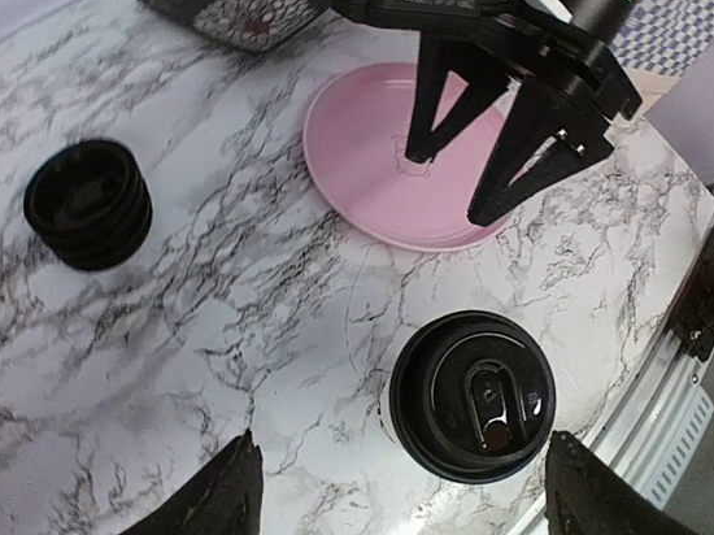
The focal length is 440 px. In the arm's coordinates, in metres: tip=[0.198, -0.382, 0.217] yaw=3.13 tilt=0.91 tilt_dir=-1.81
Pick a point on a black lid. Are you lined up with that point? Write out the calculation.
Black lid: at (473, 386)
Spot straight below the gripper: (322, 439)
Offset right in the picture ≈ 0.058 m
Offset up in the picture ≈ 0.028 m
Picture right, in the arm's axes = (cos(yaw), sin(yaw)) = (cos(3.13), sin(3.13)) = (-1.000, 0.012)
Picture up, in the arm's axes = (-sin(yaw), cos(yaw)) = (-0.012, -1.000)
Move = offset right · picture right + offset up · picture up = 0.058 · (-1.000, 0.012) + 0.028 · (-0.012, -1.000) = (-0.058, -0.027) m
New position = tip + move = (0.198, -0.382) + (-0.058, -0.027) = (0.140, -0.409) m
Distance to move = √((-0.058)² + (-0.027)²) = 0.064 m
Lined up (within 0.02 m)? 0.064 ≥ 0.02, so no
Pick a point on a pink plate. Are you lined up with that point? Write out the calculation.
Pink plate: at (409, 204)
Spot straight below the gripper: (322, 439)
Offset right in the picture ≈ 0.064 m
Offset up in the picture ≈ 0.187 m
Picture right, in the arm's axes = (cos(yaw), sin(yaw)) = (cos(3.13), sin(3.13)) = (-1.000, 0.012)
Picture up, in the arm's axes = (-sin(yaw), cos(yaw)) = (-0.012, -1.000)
Move = offset right · picture right + offset up · picture up = 0.064 · (-1.000, 0.012) + 0.187 · (-0.012, -1.000) = (-0.066, -0.186) m
New position = tip + move = (0.198, -0.382) + (-0.066, -0.186) = (0.132, -0.568) m
Distance to move = √((-0.066)² + (-0.186)²) = 0.197 m
Lined up (within 0.02 m)? 0.197 ≥ 0.02, so no
